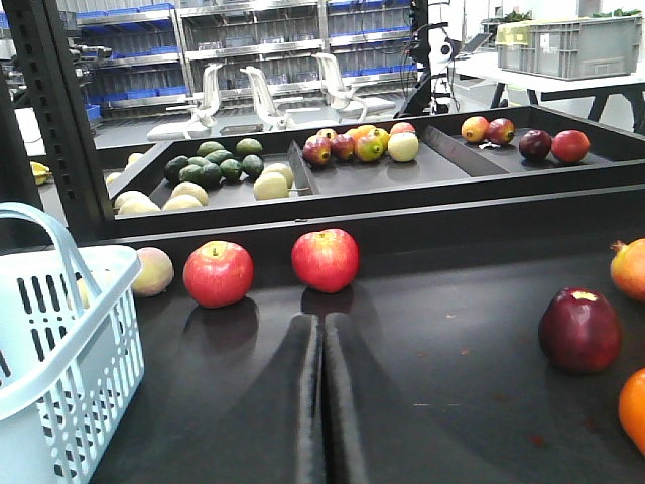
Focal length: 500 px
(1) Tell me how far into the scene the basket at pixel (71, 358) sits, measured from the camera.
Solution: Approx. 15.1 inches.
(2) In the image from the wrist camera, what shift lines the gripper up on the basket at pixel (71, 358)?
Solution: Left by 7.4 inches; down by 6.3 inches.
